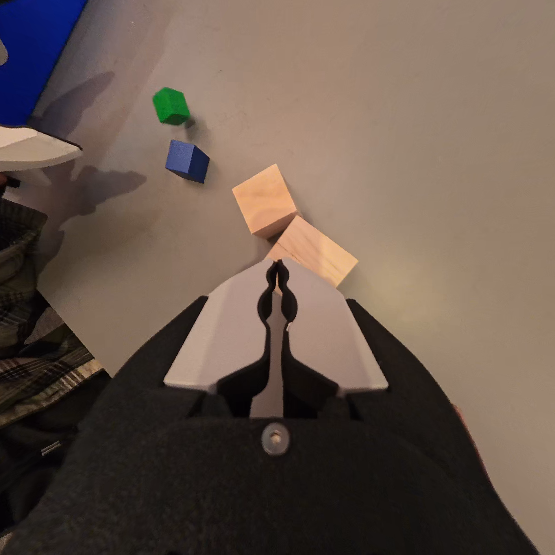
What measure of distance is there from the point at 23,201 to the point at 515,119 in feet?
1.635

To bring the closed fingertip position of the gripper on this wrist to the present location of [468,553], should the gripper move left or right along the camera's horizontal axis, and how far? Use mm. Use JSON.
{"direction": "right", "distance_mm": 30}

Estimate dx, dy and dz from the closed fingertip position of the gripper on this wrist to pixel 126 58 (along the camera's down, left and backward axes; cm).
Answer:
(-21.9, 15.8, -9.9)

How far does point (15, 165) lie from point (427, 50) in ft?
0.978

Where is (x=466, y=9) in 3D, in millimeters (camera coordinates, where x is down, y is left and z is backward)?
(-194, -137, -169)

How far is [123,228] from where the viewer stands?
0.253 meters

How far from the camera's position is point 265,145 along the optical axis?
211 mm

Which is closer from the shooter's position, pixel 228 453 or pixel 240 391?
pixel 228 453

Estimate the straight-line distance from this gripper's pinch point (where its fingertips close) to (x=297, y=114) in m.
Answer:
0.146

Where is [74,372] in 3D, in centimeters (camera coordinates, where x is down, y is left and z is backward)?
(13.2, 28.3, -32.4)

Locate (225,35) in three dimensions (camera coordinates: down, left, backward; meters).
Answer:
(-0.224, 0.048, -0.215)

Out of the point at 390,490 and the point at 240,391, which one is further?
the point at 240,391

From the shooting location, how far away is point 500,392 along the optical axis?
0.568 feet

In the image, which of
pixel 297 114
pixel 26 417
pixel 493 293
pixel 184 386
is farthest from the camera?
pixel 26 417

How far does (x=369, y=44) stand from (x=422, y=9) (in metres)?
0.041

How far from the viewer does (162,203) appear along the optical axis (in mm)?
240

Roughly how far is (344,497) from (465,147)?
228mm

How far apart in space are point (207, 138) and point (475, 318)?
0.907ft

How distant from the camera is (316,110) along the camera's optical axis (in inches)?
7.80

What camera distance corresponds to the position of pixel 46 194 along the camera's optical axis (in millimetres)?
279

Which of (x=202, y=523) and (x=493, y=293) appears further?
(x=493, y=293)

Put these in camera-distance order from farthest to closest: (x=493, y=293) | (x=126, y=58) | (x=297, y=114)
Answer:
(x=126, y=58) > (x=297, y=114) > (x=493, y=293)

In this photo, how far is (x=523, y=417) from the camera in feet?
0.558

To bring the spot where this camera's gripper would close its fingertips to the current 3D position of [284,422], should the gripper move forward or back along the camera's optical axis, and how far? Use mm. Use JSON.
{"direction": "back", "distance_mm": 92}

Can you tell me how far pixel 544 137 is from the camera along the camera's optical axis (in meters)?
0.161

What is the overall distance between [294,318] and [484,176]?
0.190 meters

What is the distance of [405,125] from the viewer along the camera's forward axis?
182 millimetres
